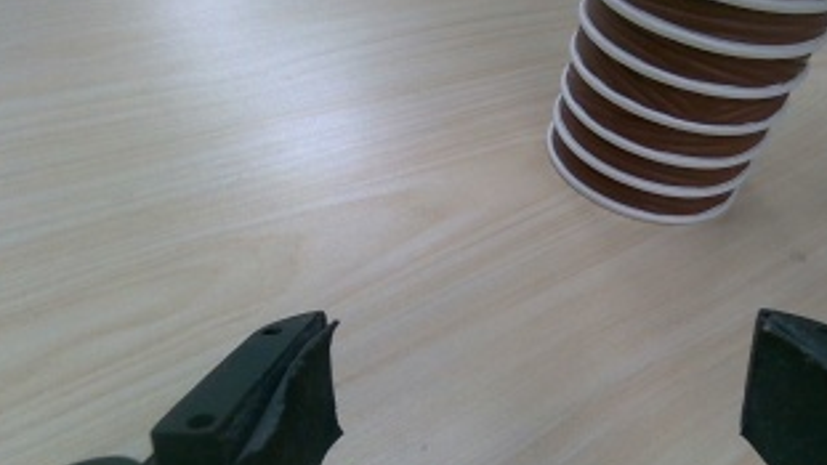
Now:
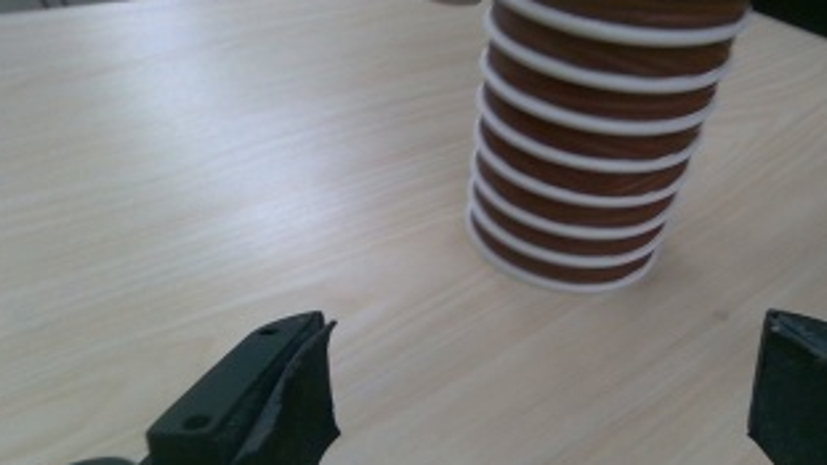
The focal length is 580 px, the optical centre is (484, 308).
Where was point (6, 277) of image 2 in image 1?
[100, 163]
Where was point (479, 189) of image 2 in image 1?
[568, 106]
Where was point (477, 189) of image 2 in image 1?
[565, 106]
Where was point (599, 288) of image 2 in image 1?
[680, 219]
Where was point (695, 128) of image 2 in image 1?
[803, 59]
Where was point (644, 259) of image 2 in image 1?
[729, 193]
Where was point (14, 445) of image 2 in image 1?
[120, 317]
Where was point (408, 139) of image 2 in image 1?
[484, 59]
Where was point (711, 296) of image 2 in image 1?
[788, 237]
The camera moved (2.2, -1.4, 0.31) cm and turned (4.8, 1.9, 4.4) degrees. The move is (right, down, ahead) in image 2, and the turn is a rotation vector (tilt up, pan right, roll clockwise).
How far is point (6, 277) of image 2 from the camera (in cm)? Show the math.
Same point in image 1: (100, 163)
Lens distortion: small
With the camera's turn undone = (100, 163) rotated by (-4.8, -1.9, -4.4) degrees = (70, 242)
Shift in x = 70 - 6 = 64 px
Pixels from centre = 70 - 484 = -414 px
Depth = (focal length * move right - pixels from centre * move ahead) / shift = (580 * 2.2 - (-414) * 0.31) / 64 = (1276 - (-128.34)) / 64 = 1404.34 / 64 = 21.9 cm
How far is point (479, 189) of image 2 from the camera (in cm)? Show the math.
Same point in image 1: (568, 106)
Lens distortion: small
With the camera's turn undone = (568, 106) rotated by (-4.8, -1.9, -4.4) degrees = (533, 155)
Shift in x = 533 - 479 = 54 px
Pixels from centre = 533 - 484 = 49 px
Depth = (focal length * move right - pixels from centre * move ahead) / shift = (580 * 2.2 - 49 * 0.31) / 54 = (1276 - 15.19) / 54 = 1260.81 / 54 = 23.3 cm
